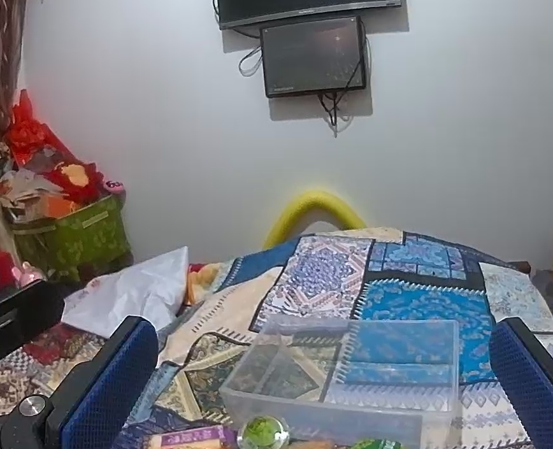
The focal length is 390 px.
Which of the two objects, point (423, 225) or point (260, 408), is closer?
point (260, 408)

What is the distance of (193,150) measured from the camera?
5.617 ft

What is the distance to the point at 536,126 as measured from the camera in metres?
1.266

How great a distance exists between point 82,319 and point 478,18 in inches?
66.99

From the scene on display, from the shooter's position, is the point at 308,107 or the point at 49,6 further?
the point at 49,6

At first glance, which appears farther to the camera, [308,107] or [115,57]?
[115,57]

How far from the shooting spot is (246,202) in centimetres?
171.7

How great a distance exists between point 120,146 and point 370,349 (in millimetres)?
1659

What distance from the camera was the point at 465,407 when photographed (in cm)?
38.8

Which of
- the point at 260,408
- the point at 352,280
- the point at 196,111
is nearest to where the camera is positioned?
the point at 260,408

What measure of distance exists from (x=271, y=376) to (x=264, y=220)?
123.5 centimetres

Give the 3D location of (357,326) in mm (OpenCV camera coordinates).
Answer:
(106, 137, 509)

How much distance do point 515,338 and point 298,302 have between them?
0.610 meters

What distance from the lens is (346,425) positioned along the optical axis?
360 millimetres

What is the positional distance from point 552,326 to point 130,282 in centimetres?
109.3

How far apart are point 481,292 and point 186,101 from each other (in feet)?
4.714

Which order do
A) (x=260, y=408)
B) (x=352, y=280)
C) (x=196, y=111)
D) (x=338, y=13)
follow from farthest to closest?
(x=196, y=111), (x=338, y=13), (x=352, y=280), (x=260, y=408)

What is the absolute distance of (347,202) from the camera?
1592 mm

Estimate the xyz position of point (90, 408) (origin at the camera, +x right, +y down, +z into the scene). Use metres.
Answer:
(-0.044, 0.042, 0.077)

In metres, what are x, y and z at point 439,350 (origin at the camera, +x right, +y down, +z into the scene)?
(0.214, 0.172, 0.478)

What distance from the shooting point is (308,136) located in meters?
1.552

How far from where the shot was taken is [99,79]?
1.735 m

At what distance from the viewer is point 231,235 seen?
1.790 m
